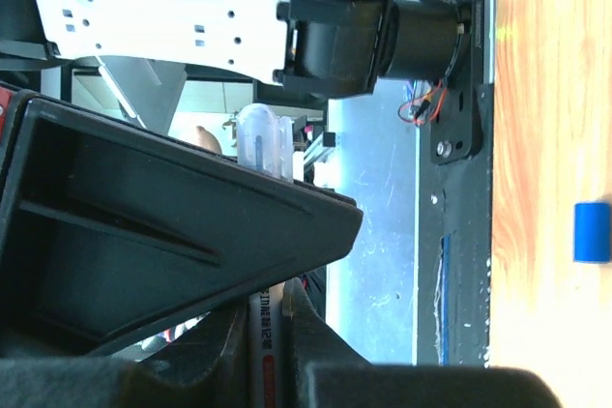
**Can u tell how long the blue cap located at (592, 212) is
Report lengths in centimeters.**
Approximately 3.0 cm.

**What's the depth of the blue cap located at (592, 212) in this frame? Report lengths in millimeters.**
Approximately 206 mm.

